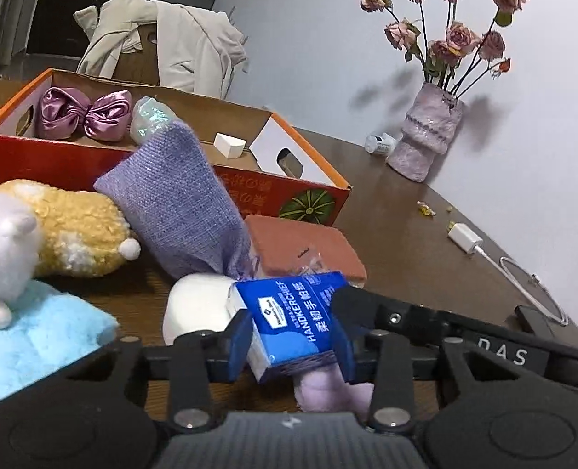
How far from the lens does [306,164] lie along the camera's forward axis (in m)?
0.39

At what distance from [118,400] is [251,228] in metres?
0.22

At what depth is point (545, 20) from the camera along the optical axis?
0.53 m

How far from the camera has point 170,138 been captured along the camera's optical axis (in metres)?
0.17

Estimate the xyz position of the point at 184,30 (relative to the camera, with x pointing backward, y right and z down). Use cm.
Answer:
(-93.7, -34.1, -66.3)

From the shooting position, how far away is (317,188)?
1.002 feet

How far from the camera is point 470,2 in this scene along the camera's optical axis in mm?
704

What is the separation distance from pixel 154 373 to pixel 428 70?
2.753ft

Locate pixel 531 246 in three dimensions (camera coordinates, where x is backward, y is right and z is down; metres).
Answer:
(-0.627, 0.540, 0.027)

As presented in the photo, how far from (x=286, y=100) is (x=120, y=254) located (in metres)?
1.41

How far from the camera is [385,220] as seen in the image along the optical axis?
0.50 meters

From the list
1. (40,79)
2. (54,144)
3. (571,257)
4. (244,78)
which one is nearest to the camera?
(54,144)

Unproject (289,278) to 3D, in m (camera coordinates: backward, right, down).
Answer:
(-0.184, 0.000, 0.024)

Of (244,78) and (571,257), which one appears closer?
(571,257)

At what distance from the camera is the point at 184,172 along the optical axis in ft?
0.57

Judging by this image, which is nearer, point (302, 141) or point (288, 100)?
point (302, 141)

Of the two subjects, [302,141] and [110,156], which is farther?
[302,141]

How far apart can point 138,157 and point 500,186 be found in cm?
78.2

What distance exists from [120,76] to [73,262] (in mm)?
998

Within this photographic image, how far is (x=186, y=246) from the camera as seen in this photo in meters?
0.19

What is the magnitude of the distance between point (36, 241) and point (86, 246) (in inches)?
1.70

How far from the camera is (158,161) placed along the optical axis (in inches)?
6.75

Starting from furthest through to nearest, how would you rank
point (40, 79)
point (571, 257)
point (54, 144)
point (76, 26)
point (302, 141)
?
point (76, 26) → point (571, 257) → point (302, 141) → point (40, 79) → point (54, 144)
